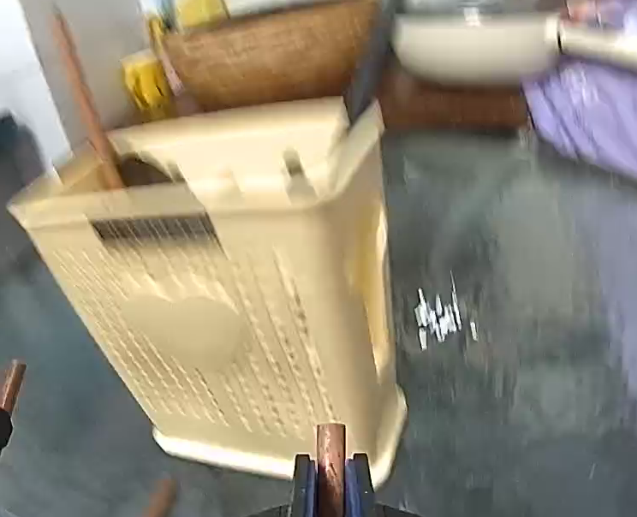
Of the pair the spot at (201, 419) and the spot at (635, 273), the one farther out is the spot at (635, 273).
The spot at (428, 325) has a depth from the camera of 33 centimetres.
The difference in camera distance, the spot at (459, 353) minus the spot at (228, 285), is 13 centimetres.
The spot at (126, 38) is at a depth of 110 centimetres.
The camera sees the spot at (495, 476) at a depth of 23 centimetres.
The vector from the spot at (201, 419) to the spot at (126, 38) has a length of 112 centimetres.
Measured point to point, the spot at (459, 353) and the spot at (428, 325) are 3 centimetres apart.
